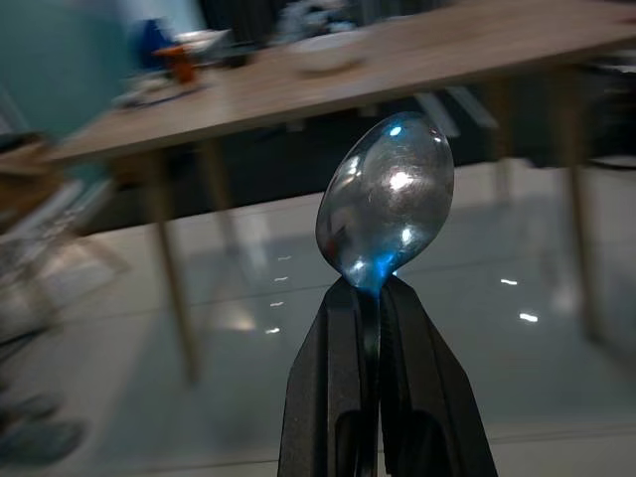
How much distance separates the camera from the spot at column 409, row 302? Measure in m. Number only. 0.086
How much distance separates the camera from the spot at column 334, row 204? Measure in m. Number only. 0.110
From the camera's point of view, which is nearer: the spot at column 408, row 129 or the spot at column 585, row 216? spot at column 408, row 129
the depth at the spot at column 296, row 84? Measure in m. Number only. 0.916
